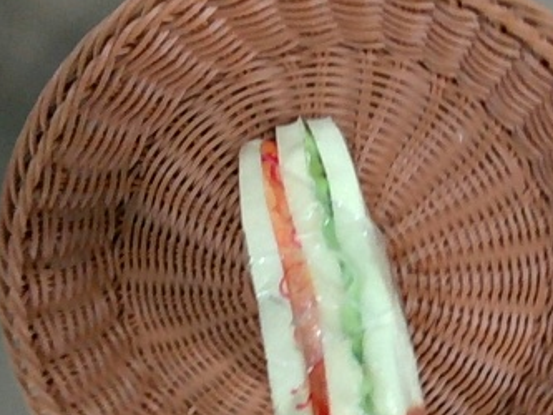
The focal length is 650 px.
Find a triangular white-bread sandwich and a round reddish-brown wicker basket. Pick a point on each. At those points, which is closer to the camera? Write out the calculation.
Triangular white-bread sandwich: at (341, 364), depth ~ 22.1 cm
Round reddish-brown wicker basket: at (510, 171), depth ~ 30.0 cm
Depths: 22.1 < 30.0
Closer to the camera: triangular white-bread sandwich
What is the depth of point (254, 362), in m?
0.325
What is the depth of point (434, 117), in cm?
29.7
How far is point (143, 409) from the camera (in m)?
0.329
